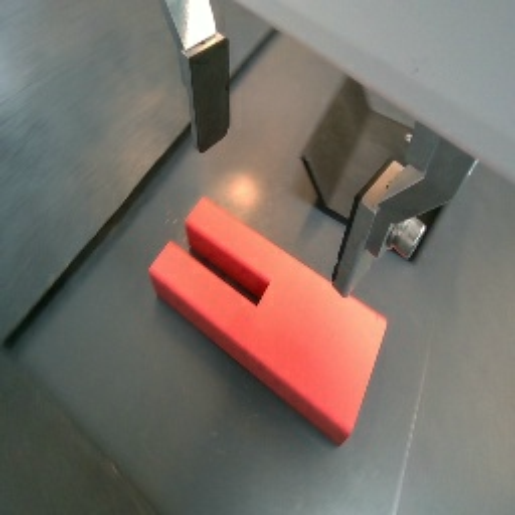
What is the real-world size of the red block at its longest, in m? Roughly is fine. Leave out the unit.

0.15

